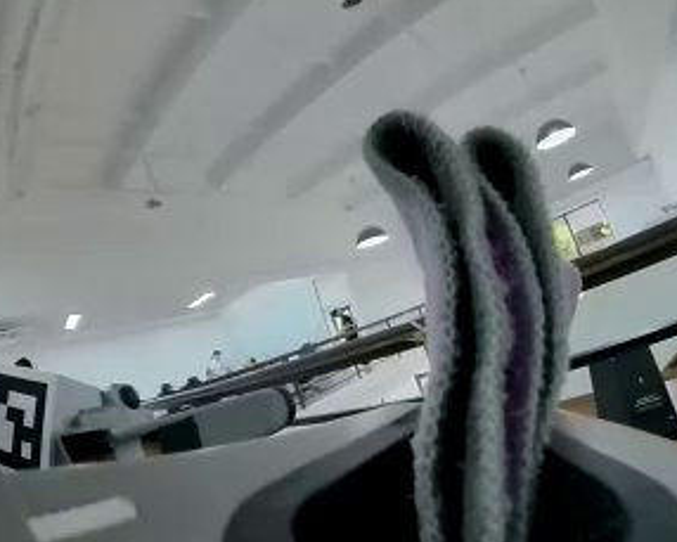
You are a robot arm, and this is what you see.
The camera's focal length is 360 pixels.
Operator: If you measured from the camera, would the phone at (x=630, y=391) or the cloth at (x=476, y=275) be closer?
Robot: It looks like the cloth is nearer.
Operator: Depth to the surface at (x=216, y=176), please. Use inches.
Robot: Somewhere near 233.6 inches.
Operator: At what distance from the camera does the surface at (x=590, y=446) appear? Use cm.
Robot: Close to 6.7 centimetres.
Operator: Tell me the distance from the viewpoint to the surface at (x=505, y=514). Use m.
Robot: Maybe 0.071 metres.
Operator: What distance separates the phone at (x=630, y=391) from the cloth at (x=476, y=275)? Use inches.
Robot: About 27.2 inches.
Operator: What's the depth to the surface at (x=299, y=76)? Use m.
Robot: Looks like 4.158 metres.
